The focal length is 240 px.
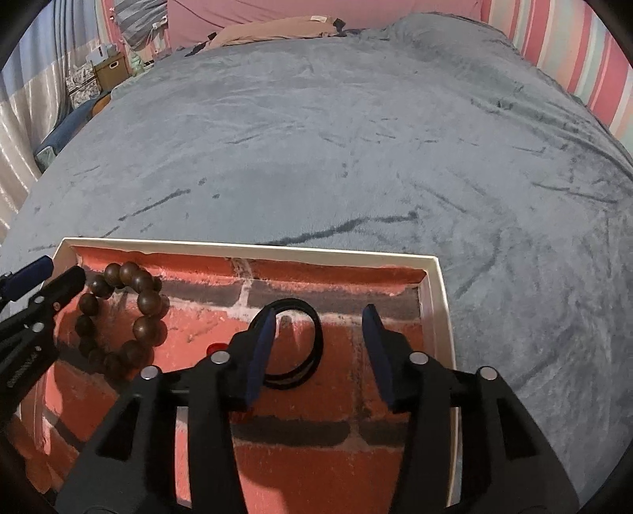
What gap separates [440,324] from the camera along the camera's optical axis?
11.8 centimetres

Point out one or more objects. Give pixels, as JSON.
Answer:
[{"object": "black hair tie", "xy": [301, 348]}]

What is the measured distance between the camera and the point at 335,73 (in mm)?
413

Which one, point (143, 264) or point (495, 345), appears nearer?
point (495, 345)

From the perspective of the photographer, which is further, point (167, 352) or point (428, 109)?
point (428, 109)

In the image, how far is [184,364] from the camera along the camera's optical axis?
0.127 m

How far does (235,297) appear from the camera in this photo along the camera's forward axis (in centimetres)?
15.4

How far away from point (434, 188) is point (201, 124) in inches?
12.62

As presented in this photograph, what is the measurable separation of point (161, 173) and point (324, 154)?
0.632 feet

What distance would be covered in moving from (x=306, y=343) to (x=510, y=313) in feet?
0.514

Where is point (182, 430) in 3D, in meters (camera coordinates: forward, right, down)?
(0.102, -0.082, 0.110)

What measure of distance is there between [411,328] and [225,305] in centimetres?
12.1

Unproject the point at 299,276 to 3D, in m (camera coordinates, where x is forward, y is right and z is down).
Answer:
(0.154, -0.011, 0.016)

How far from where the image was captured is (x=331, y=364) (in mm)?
131

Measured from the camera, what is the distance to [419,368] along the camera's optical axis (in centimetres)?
7.1

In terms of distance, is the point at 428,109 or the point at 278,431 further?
the point at 428,109

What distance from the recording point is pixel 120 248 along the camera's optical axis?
0.147 metres

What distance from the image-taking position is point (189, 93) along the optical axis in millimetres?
395
